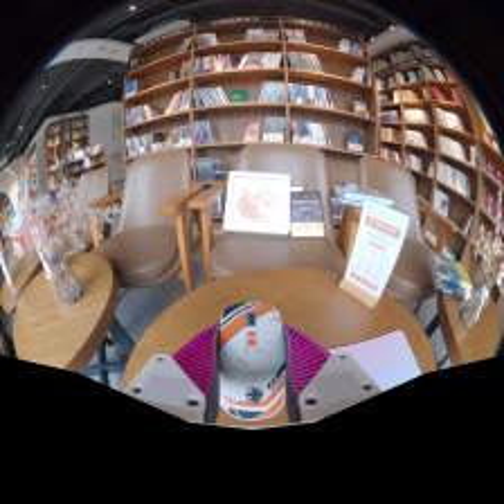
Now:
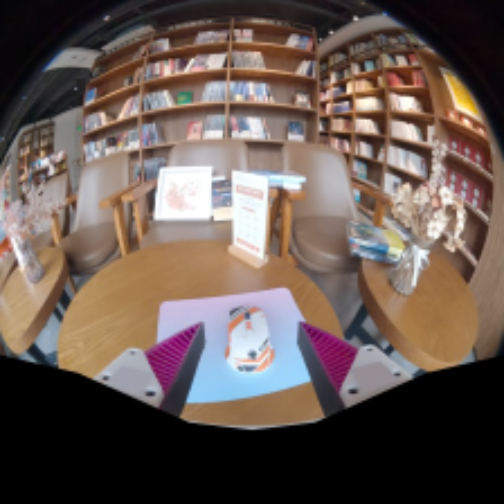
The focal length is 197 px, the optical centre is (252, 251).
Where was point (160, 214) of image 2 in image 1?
[230, 225]
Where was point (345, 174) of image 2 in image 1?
[412, 193]
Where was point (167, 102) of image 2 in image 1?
[221, 99]
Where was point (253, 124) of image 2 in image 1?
[314, 130]
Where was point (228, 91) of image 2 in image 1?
[287, 92]
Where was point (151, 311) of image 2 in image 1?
hidden
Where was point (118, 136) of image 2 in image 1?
[165, 131]
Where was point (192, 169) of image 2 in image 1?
[267, 177]
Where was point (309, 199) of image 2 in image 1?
hidden
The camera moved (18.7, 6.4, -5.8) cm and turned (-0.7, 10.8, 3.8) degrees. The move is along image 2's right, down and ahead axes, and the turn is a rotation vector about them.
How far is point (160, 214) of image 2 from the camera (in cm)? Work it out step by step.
Same point in image 1: (230, 225)
Lens distortion: too large to triangulate
Depth ≈ 88.6 cm
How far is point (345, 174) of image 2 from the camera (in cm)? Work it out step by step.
Same point in image 1: (412, 193)
Lens distortion: too large to triangulate
Depth ≈ 103.8 cm
